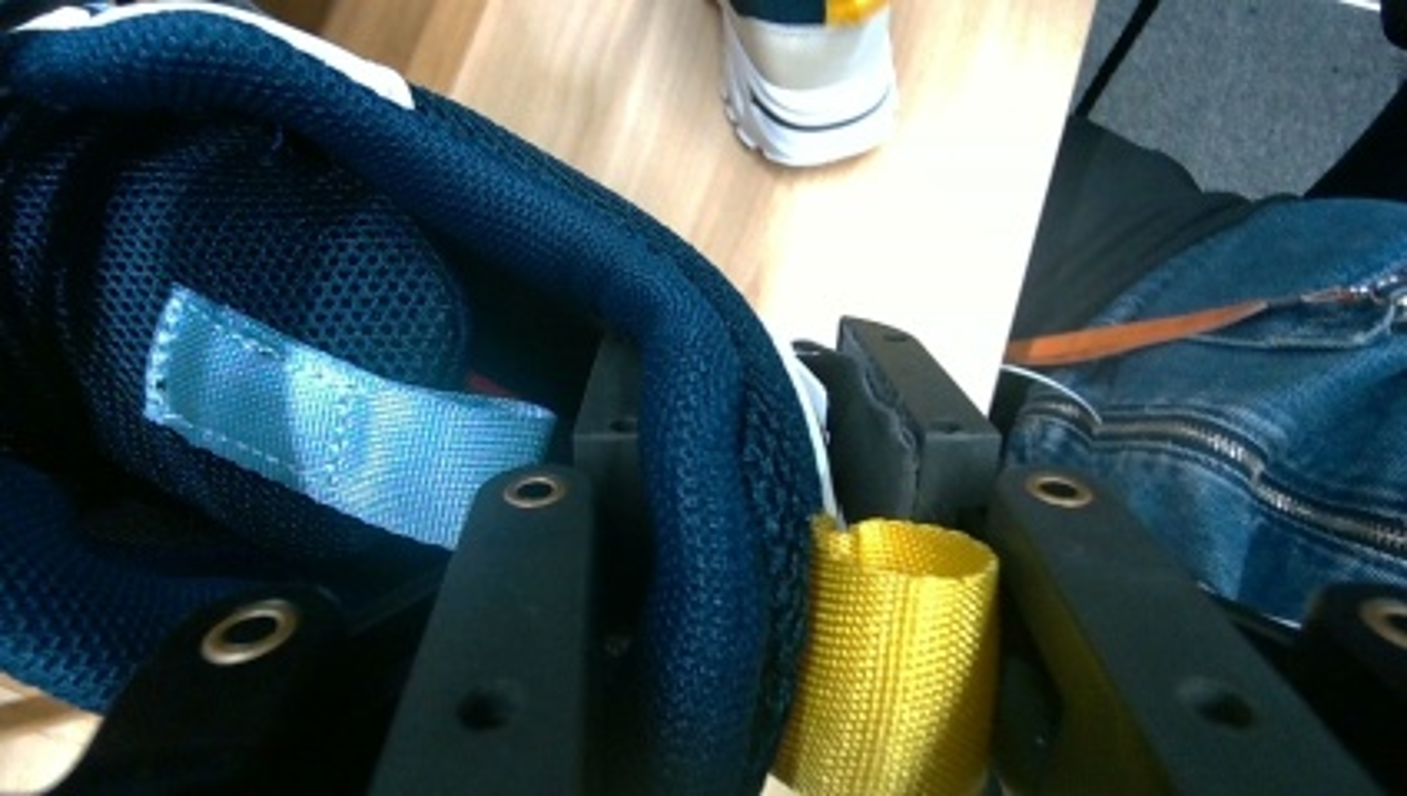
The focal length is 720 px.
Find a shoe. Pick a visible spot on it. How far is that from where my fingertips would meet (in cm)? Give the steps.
Where the fingertips would meet: pixel (735, 367), depth ≈ 10.8 cm
Shoe: pixel (808, 54), depth ≈ 30.0 cm
Ahead = object depth − fingertip depth = 30.0 − 10.8 = 19.2 cm
Right of the fingertips ≈ 3.9 cm
Down from the fingertips ≈ -13.9 cm
Total distance = √(ahead² + right² + down²) = √(19.2² + 3.9² + (-13.9)²) = 24.0 cm
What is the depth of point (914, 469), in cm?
8.2
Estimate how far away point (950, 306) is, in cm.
34.4
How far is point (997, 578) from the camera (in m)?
0.074
